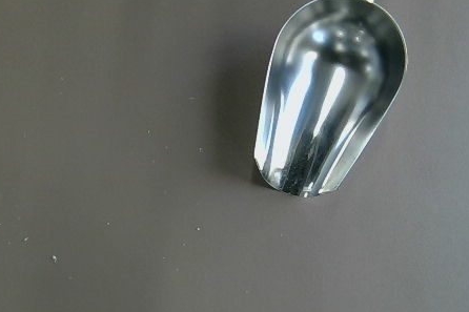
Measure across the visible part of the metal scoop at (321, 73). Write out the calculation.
Physical size ~ 9.6 cm
Edge pixels: (270, 60), (397, 92)
Apparent size = sqrt((397 - 270)**2 + (92 - 60)**2) = 131 px
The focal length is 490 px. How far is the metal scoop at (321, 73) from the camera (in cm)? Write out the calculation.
Distance from the camera = focal length * physical size / apparent size = 490 * 9.6 / 131 = 35.9 cm
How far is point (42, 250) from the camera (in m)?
0.378
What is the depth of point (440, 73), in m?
0.394
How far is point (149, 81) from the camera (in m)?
0.392
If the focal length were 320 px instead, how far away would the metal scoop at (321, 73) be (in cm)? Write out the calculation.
Distance from the camera = focal length * physical size / apparent size = 320 * 9.6 / 131 = 23.5 cm
